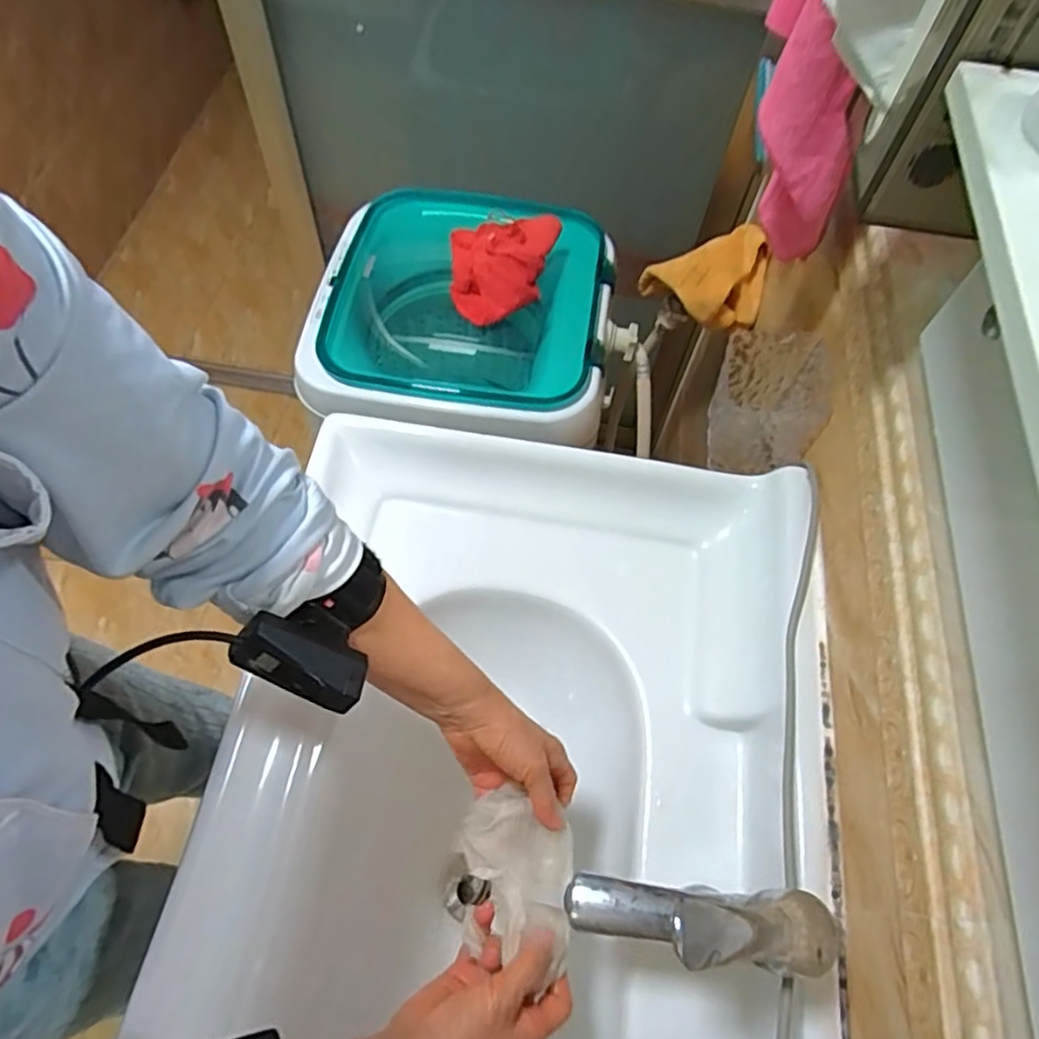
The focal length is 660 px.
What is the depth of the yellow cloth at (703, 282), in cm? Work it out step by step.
Endpoints: (640, 276), (766, 276)
True span ≈ 17.8 cm
Apparent span = 766 - 640 = 126 px
Distance = focal length * true span / apparent span = 660 * 17.8 / 126 = 93.2 cm
